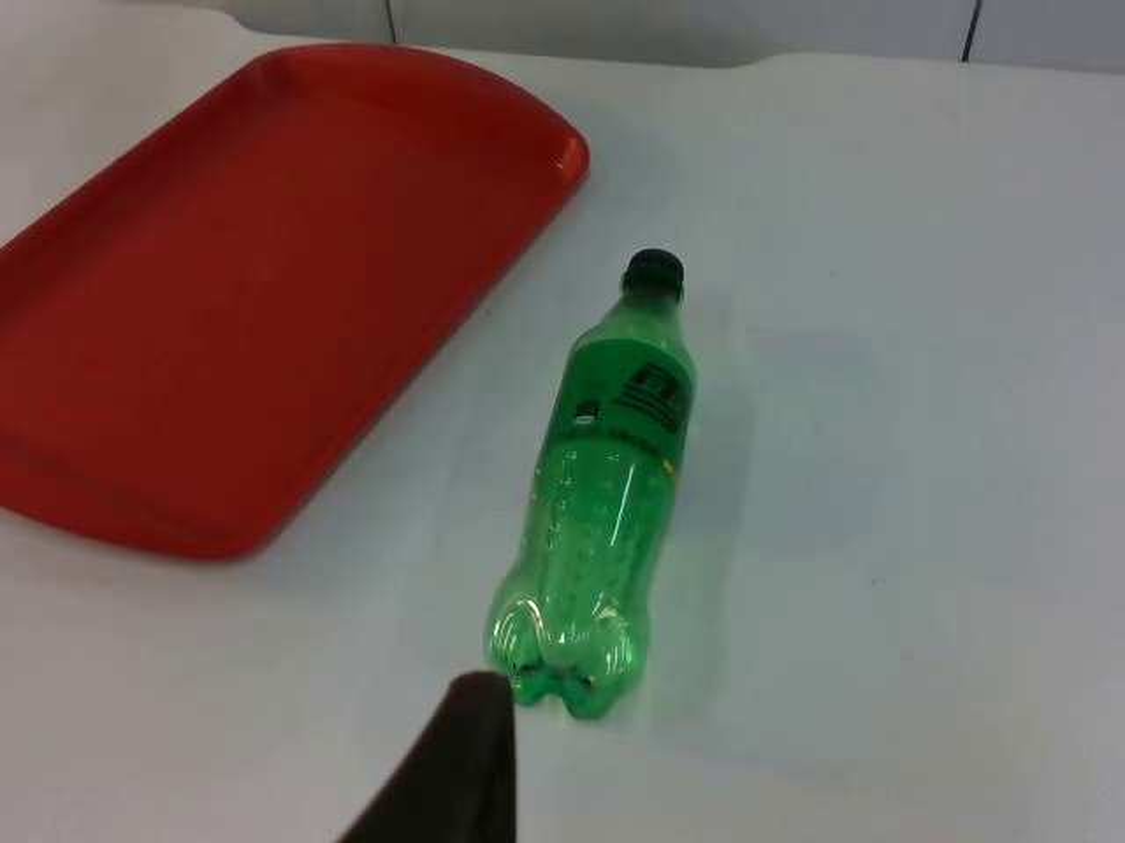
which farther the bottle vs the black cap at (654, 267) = black cap
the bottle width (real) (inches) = 2
